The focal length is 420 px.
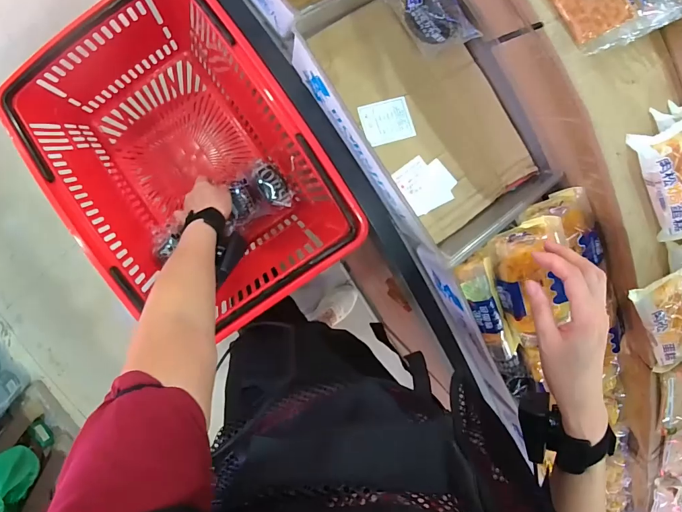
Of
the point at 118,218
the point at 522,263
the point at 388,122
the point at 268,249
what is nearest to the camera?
the point at 522,263

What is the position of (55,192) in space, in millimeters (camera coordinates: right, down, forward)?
(-364, -88, 437)

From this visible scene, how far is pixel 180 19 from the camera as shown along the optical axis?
52.9 cm

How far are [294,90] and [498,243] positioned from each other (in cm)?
30.2

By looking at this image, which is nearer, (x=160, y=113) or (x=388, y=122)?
(x=388, y=122)

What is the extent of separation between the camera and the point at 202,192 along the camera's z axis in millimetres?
552

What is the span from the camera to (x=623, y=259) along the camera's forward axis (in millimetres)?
408

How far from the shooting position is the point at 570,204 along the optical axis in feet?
1.402

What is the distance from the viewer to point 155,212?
69.3 centimetres

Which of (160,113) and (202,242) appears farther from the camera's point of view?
(160,113)

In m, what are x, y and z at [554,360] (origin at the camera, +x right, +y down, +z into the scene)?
(0.175, 0.081, 0.297)

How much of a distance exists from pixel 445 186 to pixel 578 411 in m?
0.302

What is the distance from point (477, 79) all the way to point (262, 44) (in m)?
0.273

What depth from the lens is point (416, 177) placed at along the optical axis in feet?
1.591

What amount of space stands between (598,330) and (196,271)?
369 millimetres

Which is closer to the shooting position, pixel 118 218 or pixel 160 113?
pixel 118 218

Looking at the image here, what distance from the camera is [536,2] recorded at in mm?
299

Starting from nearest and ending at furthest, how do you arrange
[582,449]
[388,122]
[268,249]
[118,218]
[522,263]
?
[582,449]
[522,263]
[388,122]
[118,218]
[268,249]

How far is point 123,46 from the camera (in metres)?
0.513

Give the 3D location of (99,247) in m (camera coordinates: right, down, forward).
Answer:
(-0.313, -0.015, 0.474)

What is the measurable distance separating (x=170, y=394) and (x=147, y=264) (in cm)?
37.9

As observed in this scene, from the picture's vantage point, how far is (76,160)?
52.1 centimetres

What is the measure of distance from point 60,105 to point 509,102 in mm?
667
